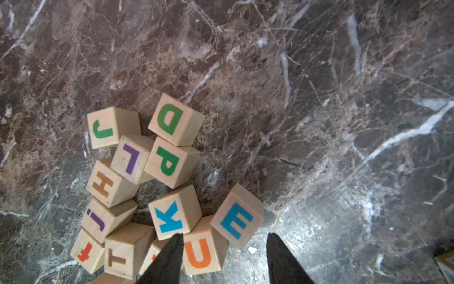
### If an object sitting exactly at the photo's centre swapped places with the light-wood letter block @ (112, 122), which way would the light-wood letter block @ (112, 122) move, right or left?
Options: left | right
right

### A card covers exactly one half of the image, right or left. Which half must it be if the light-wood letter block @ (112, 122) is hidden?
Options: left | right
left

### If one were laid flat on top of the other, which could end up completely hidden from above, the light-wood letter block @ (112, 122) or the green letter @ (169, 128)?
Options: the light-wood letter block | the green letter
the green letter

